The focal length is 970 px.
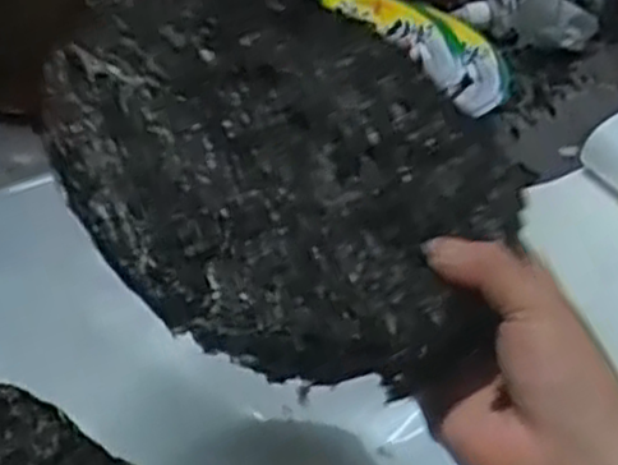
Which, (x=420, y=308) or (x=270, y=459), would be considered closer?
(x=420, y=308)

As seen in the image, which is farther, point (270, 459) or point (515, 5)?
point (515, 5)

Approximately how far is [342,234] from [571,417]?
0.106m

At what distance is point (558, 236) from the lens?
25.07 inches

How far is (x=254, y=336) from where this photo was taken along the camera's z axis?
326mm

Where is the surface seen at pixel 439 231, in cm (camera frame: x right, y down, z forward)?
(5.2, 0.0, 39.5)

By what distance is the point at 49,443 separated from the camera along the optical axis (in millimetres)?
416

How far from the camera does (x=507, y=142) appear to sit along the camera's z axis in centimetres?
72.8

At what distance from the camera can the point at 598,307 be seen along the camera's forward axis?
2.013ft

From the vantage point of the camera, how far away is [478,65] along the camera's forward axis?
689mm

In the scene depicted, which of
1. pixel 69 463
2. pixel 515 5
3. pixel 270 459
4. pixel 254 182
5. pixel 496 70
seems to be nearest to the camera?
pixel 254 182

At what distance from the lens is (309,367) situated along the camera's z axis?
1.088 ft

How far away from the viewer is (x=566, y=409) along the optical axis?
1.133 ft

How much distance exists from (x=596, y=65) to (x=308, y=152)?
1.560 feet

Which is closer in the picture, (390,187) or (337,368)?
(337,368)

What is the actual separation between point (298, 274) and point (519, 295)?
0.271ft

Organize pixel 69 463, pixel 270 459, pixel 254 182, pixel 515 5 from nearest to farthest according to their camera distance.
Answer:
1. pixel 254 182
2. pixel 69 463
3. pixel 270 459
4. pixel 515 5

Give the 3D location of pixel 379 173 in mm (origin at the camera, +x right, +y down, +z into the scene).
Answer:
(29, -24, 401)

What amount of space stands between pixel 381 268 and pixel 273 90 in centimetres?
9.0

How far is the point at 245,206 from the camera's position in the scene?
36.1 cm

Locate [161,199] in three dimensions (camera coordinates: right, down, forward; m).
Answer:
(-0.053, -0.012, 0.347)

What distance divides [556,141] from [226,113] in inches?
15.72
